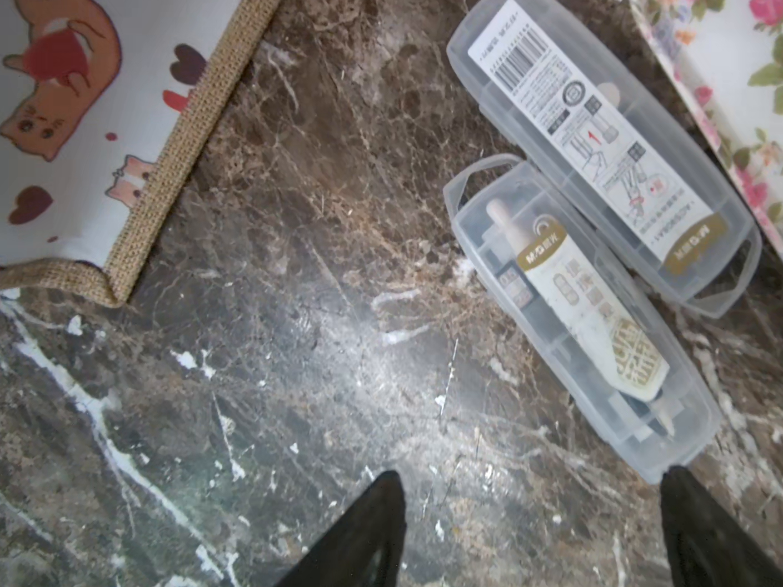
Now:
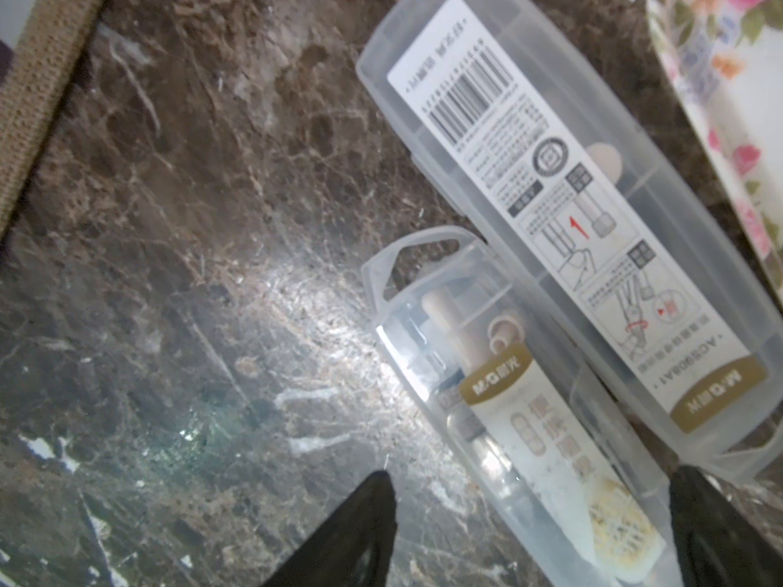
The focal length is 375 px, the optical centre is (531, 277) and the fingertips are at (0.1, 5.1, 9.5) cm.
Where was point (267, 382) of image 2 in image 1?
[366, 289]
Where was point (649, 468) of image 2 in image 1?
[653, 314]
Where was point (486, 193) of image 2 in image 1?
[532, 121]
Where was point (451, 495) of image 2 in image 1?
[506, 368]
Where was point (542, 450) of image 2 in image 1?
[576, 300]
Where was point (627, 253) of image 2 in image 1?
[627, 151]
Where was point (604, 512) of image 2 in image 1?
[622, 344]
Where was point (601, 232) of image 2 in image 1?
[609, 139]
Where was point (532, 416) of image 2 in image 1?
[568, 275]
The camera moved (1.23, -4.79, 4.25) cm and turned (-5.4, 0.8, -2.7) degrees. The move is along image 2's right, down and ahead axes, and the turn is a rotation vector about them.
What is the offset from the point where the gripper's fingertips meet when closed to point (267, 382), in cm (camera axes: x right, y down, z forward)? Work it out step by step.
Match in image 1: (366, 289)
Lens distortion: small
Corrected for the turn = (366, 289) rotated by (5.4, -0.8, 2.7) degrees = (360, 246)
Shift in y = 246 - 382 = -136 px
Pixels from centre = 246 - 277 = -31 px
Depth = (focal length * move down - pixels from centre * move ahead) / shift = (375 * (-4.79) - (-31) * 4.25) / (-136) = (-1796.25 - (-131.75)) / (-136) = -1664.5 / (-136) = 12.2 cm
Right of the camera ~ -8.6 cm
Down from the camera ~ 3.2 cm
From the fingertips = (right, down, depth) - fingertips = (-8.6, 3.2, 12.2) - (0.1, 5.1, 9.5) = (-8.7, -1.9, 2.7) cm
Between the fingers? no
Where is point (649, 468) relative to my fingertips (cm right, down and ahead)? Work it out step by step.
Match in image 1: (653, 314)
Lens distortion: small
Corrected for the turn = (653, 314) rotated by (5.4, -0.8, 2.7) degrees = (646, 284)
Shift in y = 284 - 468 = -184 px
Pixels from centre = 284 - 277 = 7 px
Depth = (focal length * move down - pixels from centre * move ahead) / shift = (375 * (-4.79) - 7 * 4.25) / (-184) = (-1796.25 - 29.75) / (-184) = -1826 / (-184) = 9.9 cm
Right of the camera ~ 3.1 cm
Down from the camera ~ 4.7 cm
From the fingertips = (right, down, depth) - fingertips = (3.1, 4.7, 9.9) - (0.1, 5.1, 9.5) = (3.0, -0.4, 0.4) cm
Between the fingers? maybe
